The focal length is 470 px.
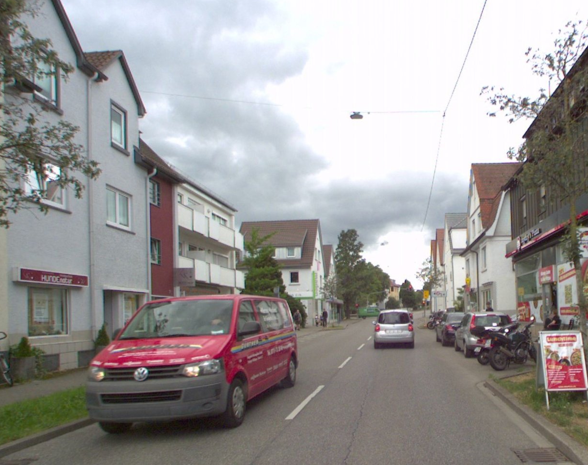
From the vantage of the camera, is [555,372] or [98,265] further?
[98,265]

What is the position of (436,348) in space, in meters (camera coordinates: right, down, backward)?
(5.55, 4.39, -17.01)

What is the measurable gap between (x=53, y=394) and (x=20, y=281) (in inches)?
165

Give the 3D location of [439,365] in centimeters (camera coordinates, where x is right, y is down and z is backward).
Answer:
(390, 347, -1167)

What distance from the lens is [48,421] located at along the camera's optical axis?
7378 millimetres

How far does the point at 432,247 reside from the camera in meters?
74.7

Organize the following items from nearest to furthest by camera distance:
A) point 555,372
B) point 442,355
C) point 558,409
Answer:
point 558,409, point 555,372, point 442,355

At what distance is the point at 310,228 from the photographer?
190 feet

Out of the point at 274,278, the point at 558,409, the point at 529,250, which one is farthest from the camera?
the point at 274,278

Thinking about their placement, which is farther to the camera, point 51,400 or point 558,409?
point 51,400

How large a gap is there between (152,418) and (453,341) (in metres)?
13.9

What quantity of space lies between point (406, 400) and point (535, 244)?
1496 centimetres

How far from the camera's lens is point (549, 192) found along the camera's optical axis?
23.6 ft

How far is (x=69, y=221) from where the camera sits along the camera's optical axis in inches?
620

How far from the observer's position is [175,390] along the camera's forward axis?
260 inches

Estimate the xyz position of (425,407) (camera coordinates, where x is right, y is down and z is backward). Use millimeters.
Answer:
(2054, 2673, -6757)

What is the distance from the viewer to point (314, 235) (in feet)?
186

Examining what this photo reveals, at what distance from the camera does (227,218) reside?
36.8 metres

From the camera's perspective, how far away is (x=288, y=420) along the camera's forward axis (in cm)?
649

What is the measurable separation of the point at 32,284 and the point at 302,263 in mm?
40103

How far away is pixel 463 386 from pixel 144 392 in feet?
18.6

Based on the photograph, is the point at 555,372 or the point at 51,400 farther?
the point at 51,400

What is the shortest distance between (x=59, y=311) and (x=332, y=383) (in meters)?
9.43
